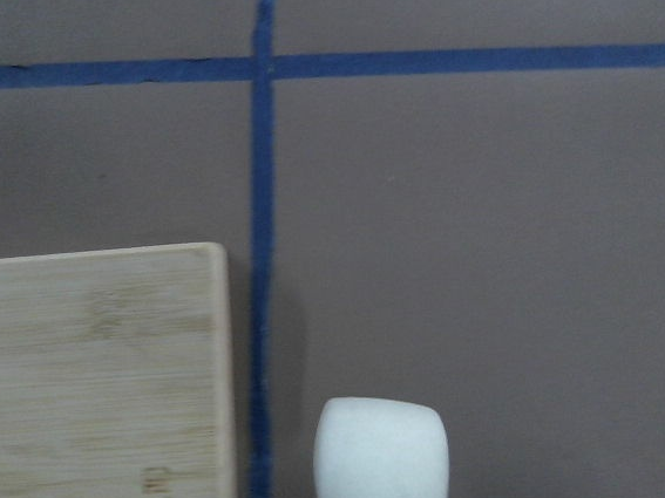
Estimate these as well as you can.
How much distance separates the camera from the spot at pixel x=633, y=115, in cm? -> It's 23.5 centimetres away.
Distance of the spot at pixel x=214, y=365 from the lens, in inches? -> Maybe 8.2 inches.
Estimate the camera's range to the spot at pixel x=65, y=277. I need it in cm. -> It's 21.0 centimetres away.
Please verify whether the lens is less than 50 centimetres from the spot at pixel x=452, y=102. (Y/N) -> Y
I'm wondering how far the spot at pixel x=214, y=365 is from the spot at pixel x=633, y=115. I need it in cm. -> About 20.5 centimetres.
